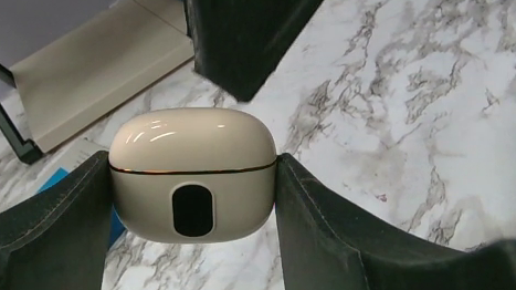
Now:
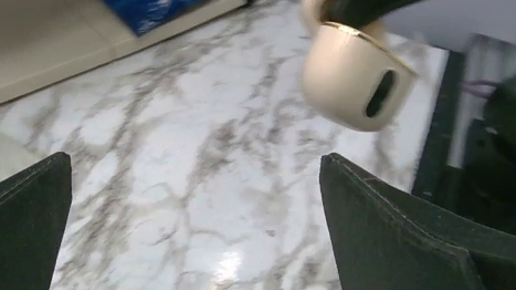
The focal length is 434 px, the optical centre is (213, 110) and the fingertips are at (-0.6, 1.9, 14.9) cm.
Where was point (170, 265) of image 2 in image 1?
[264, 248]
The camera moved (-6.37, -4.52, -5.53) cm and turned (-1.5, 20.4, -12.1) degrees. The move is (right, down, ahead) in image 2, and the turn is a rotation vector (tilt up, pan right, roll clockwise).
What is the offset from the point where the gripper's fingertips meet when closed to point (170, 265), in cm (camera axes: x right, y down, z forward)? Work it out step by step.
Same point in image 1: (264, 248)
Lens distortion: small
Without the rotation = (264, 248) rotated by (1.5, -20.4, 12.1) degrees = (78, 231)
Parallax in x = 78 - 170 = -92 px
Pixels from centre = 78 - 213 = -135 px
Depth = (focal length * move right - pixels from centre * move ahead) / parallax = (434 * (-6.37) - (-135) * (-5.53)) / (-92) = (-2764.58 - 746.55) / (-92) = -3511.13 / (-92) = 38.2 cm
Right of the camera = (x - centre x) * depth / focal length = (170 - 213) * 38.2 / 434 = -3.8 cm
Down from the camera = (y - centre y) * depth / focal length = (265 - 110) * 38.2 / 434 = 13.6 cm
Offset = (right, down, depth) - fingertips = (-3.8, 13.6, 38.2) - (-0.6, 1.9, 14.9) = (-3.2, 11.7, 23.3) cm
Would the fingertips close on that exact spot? no
